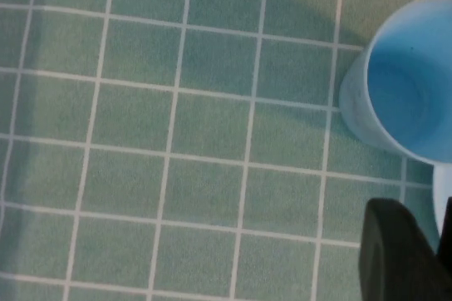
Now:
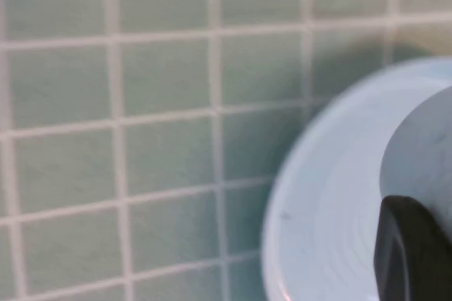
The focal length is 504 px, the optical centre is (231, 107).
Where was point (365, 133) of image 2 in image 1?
out of view
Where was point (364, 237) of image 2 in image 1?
out of view
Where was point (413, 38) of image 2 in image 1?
out of view
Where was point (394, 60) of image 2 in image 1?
out of view
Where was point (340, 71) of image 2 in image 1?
out of view
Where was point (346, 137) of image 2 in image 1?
out of view
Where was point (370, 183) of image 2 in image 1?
out of view
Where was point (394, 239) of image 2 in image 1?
on the gripper
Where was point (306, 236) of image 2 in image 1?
out of view
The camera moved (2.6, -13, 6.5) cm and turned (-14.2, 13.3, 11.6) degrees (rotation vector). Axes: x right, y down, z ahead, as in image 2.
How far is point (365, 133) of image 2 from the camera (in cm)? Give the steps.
In image 1: out of view, so can't triangulate
Depth ~ 29.5 cm
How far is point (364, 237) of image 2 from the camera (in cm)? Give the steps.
In image 1: out of view, so can't triangulate
Depth ~ 30.2 cm
